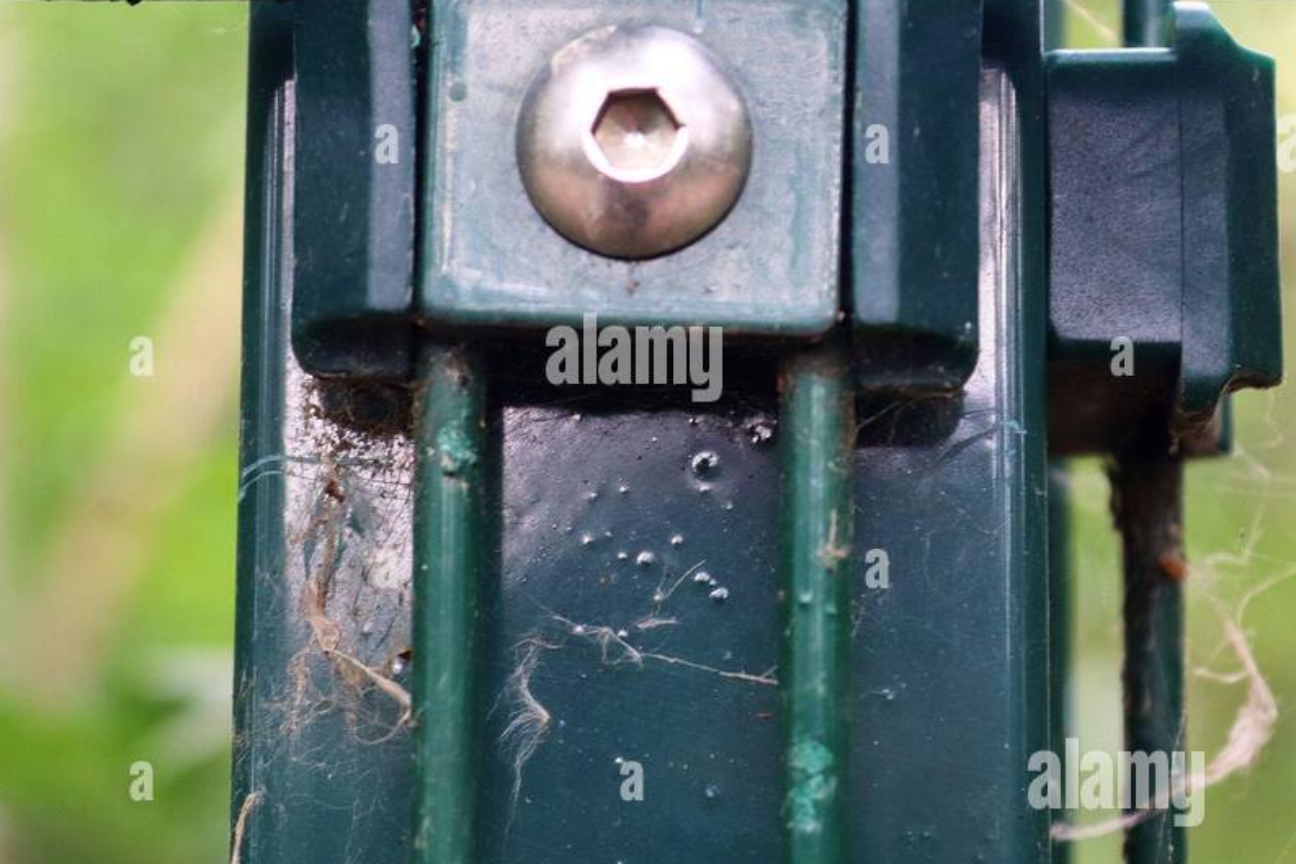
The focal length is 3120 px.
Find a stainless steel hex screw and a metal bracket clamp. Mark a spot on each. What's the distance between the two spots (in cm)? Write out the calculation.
Stainless steel hex screw: pixel (634, 141), depth: about 21.2 cm
Metal bracket clamp: pixel (1162, 239), depth: about 23.1 cm
Difference in the image plane: about 3.9 cm
Depth difference = 23.1 - 21.2 = 1.9 cm
Total distance = sqrt(difference in the image plane^2 + depth difference^2) = sqrt(3.9^2 + 1.9^2) = 4.3 cm
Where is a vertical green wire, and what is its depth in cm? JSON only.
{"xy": [445, 699], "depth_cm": 21.4}
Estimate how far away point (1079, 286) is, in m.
0.232
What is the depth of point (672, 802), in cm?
22.2
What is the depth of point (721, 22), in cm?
21.3
